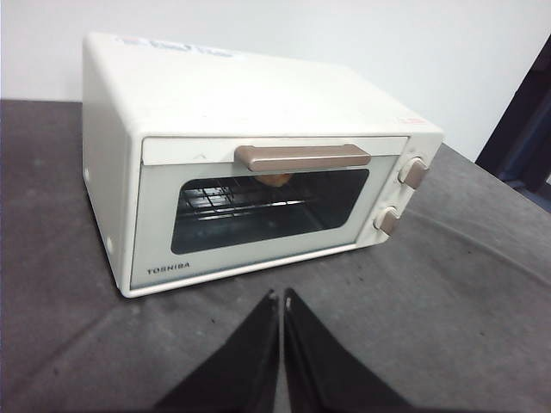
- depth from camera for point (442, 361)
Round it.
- 45 centimeters
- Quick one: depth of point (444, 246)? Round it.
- 66 centimeters
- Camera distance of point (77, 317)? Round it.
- 37 centimeters
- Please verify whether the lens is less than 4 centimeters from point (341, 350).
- no
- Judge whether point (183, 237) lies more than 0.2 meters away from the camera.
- yes
